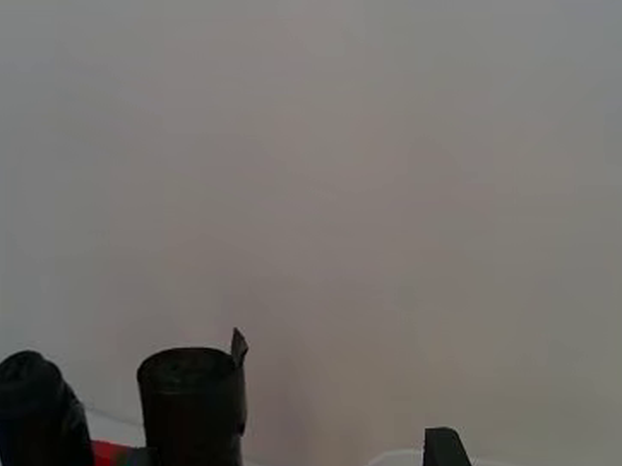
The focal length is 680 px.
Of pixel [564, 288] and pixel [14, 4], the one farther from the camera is pixel [14, 4].
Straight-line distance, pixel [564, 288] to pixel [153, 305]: 0.259m.
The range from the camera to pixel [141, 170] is 0.414m.
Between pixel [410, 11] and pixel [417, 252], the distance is 0.124m.
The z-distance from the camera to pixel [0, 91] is 0.431m.
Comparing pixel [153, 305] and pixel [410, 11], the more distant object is pixel [153, 305].
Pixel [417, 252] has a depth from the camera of 0.366m.
